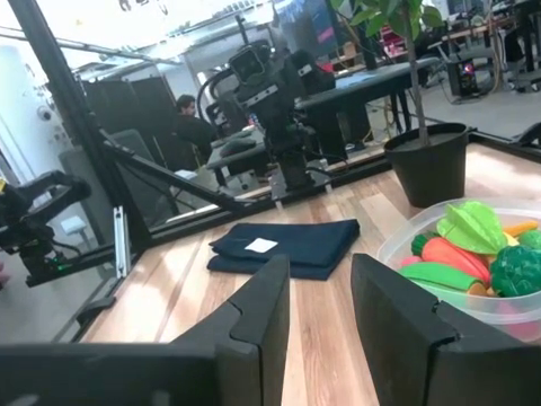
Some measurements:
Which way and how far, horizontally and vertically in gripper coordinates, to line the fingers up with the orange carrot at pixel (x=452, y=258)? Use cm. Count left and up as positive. -14.5, -11.3
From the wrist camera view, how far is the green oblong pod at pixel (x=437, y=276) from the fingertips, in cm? 24.0
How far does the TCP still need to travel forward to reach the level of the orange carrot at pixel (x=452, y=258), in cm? 21.0
